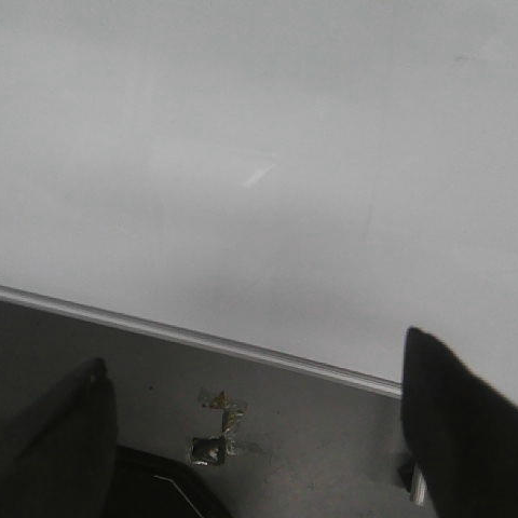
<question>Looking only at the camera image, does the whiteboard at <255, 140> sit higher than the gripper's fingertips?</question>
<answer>Yes.</answer>
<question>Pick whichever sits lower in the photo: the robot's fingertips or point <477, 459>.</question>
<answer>Point <477, 459> is lower in the photo.</answer>
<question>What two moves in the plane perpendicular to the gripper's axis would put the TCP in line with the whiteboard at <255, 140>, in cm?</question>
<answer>The gripper should go 0.2 centimeters to the left and 2.3 centimeters up.</answer>
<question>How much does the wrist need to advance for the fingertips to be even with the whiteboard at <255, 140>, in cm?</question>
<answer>I'd say 19.5 centimeters.</answer>
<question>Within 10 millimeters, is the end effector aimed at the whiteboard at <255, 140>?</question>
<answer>no</answer>
